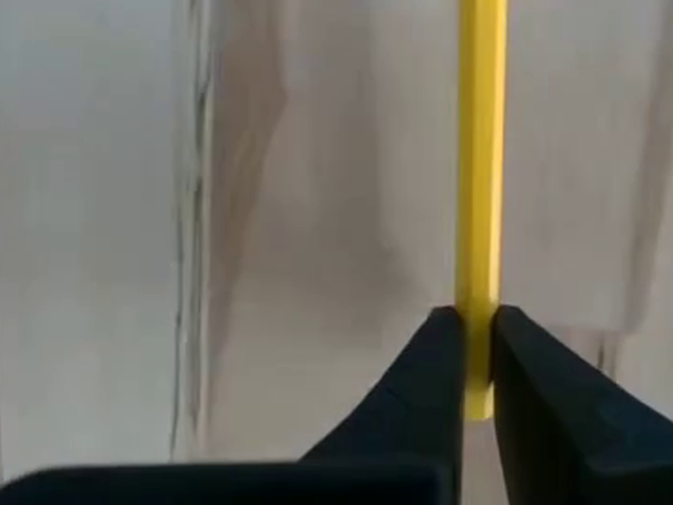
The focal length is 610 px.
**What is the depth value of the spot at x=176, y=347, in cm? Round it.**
13 cm

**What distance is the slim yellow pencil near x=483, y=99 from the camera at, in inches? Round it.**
4 in

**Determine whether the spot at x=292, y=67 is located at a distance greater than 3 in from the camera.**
yes

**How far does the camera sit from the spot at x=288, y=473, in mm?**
36 mm

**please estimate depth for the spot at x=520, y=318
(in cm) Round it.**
10 cm

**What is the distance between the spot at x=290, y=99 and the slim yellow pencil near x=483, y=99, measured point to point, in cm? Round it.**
4 cm

